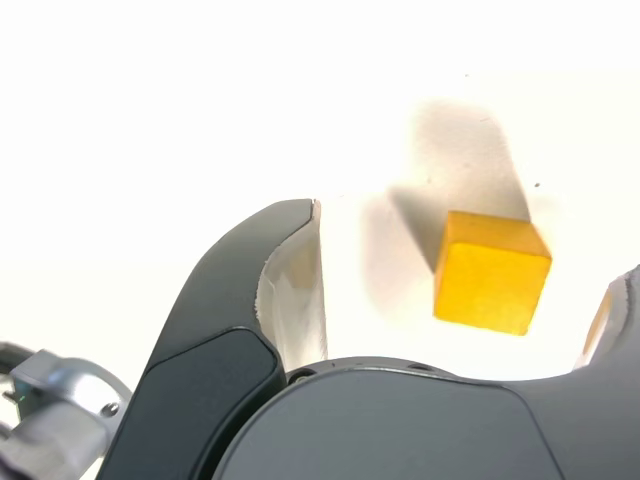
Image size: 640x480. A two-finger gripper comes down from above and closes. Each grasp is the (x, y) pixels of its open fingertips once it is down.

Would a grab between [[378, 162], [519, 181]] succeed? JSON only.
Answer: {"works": false, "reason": "misses"}

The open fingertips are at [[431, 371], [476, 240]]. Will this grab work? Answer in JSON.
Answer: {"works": false, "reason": "finger_hits_object"}

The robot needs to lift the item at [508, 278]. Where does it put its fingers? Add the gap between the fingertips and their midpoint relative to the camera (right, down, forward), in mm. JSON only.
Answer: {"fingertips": [[416, 249], [552, 272]], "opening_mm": 63, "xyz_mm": [80, 10, 189]}

